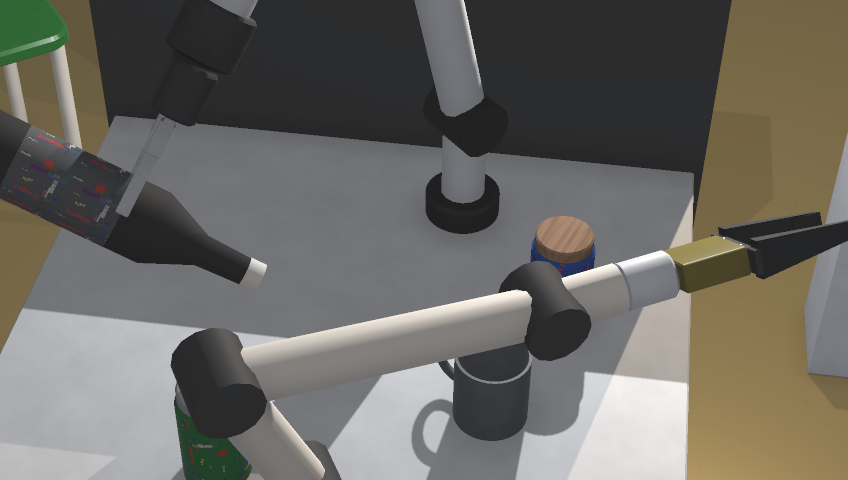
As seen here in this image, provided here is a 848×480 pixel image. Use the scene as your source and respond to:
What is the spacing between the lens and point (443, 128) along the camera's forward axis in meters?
1.722

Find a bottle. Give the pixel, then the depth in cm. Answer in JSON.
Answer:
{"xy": [94, 201], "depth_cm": 145.6}

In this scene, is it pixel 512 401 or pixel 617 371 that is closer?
pixel 512 401

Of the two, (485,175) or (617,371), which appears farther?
(485,175)

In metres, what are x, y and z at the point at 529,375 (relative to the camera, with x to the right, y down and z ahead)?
(0.105, 0.134, 1.539)

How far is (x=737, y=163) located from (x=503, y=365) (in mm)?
1771

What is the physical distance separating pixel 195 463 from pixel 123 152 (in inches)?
21.87

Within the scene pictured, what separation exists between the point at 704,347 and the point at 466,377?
1407 mm

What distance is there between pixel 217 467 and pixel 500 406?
28.3 cm

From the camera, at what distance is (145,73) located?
1912mm

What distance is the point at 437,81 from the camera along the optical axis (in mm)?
1674

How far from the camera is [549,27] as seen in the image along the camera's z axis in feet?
5.848

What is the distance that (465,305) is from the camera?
4.225 feet

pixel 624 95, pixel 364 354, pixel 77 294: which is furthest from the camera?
pixel 624 95

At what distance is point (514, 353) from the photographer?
5.173 feet

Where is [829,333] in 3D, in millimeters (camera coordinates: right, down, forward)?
(713, 164, 2724)

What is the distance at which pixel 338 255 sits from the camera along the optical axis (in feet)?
5.815

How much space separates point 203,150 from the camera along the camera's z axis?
75.31 inches
